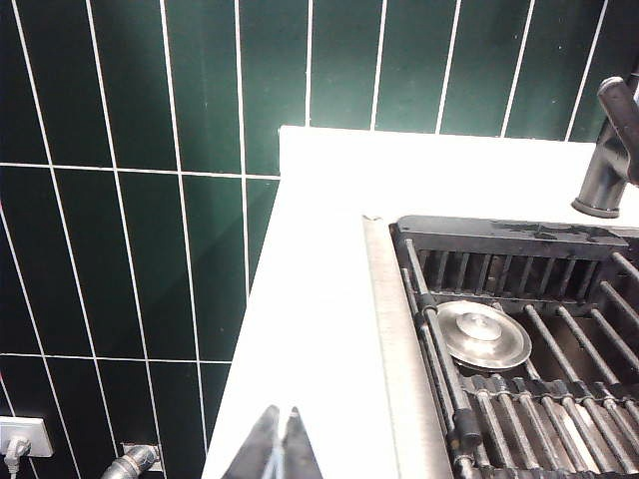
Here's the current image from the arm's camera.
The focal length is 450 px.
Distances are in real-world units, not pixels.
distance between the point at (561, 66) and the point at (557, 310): 273 mm
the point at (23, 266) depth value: 617 mm
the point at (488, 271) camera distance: 435 mm
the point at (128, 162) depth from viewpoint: 553 mm
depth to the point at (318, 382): 249 mm
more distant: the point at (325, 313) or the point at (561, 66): the point at (561, 66)
